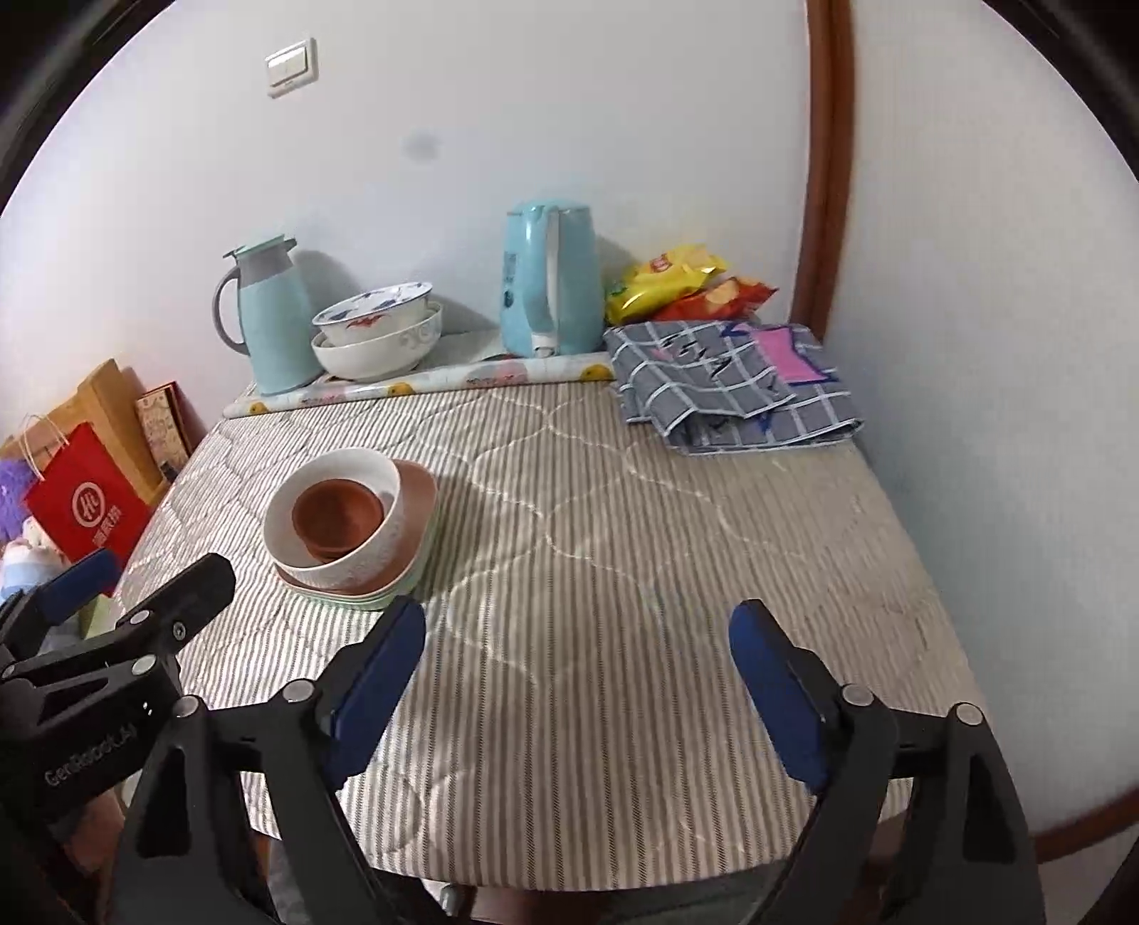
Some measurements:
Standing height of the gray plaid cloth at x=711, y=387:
0.072 m
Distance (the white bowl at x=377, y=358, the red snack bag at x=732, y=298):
0.447 m
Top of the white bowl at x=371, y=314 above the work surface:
0.113 m
